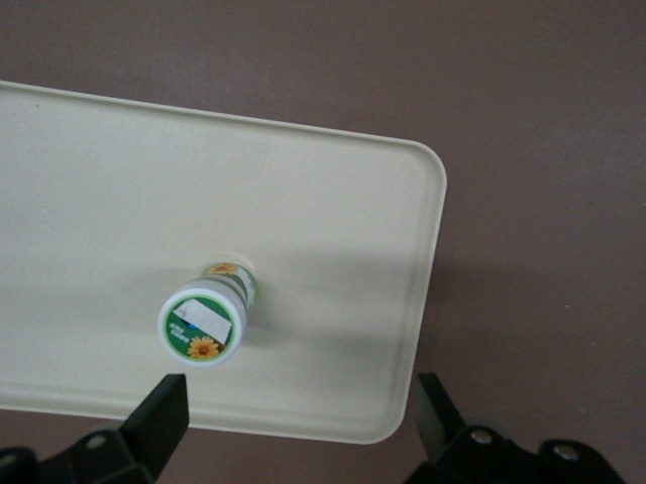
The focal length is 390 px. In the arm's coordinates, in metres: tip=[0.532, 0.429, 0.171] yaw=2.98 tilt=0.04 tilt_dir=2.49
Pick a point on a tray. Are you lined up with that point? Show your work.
Tray: pixel (126, 196)
Spot straight below the gripper: (310, 274)
Gap right in the image ≈ -0.149 m
Gap up in the image ≈ 0.070 m
Image right, in the arm's axes = (cos(yaw), sin(yaw)) = (cos(2.98), sin(2.98)) = (-0.987, 0.161)
Image up, in the arm's axes = (-sin(yaw), cos(yaw)) = (-0.161, -0.987)
Move = gap right · image right + gap up · image up = -0.149 · (-0.987, 0.161) + 0.070 · (-0.161, -0.987) = (0.136, -0.093) m
Goal = tip + move = (0.532, 0.429) + (0.136, -0.093) = (0.668, 0.336) m
Distance to move = √(0.136² + (-0.093)²) = 0.165 m
Lined up (within 0.02 m)? 0.165 ≥ 0.02, so no
